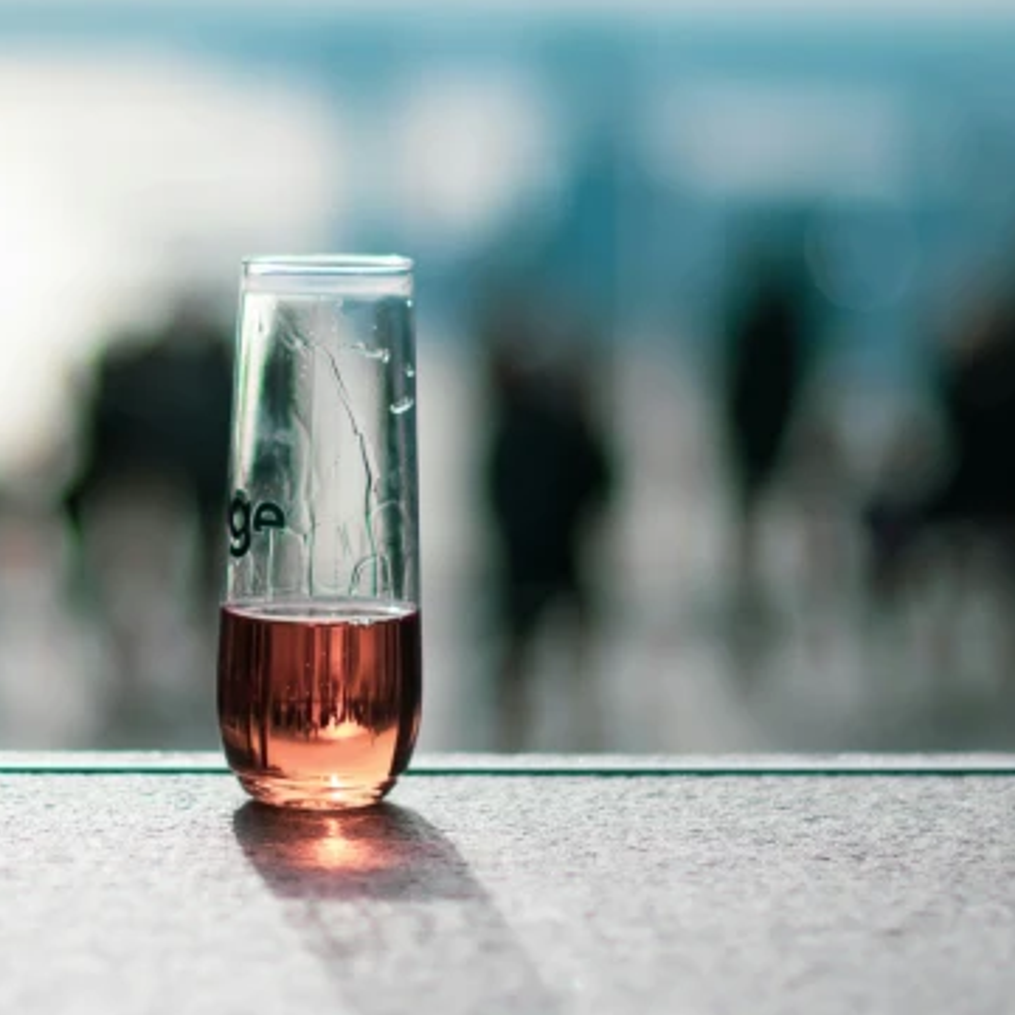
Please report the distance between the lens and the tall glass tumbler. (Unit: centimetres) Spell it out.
Ninety-one centimetres
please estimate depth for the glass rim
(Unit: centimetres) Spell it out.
Ninety-two centimetres
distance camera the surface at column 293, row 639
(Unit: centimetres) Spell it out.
Eighty-nine centimetres
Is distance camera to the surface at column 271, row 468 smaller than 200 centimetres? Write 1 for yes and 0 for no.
1
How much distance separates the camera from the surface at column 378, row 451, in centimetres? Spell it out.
Ninety-one centimetres
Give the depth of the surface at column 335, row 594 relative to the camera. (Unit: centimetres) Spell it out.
Ninety-one centimetres
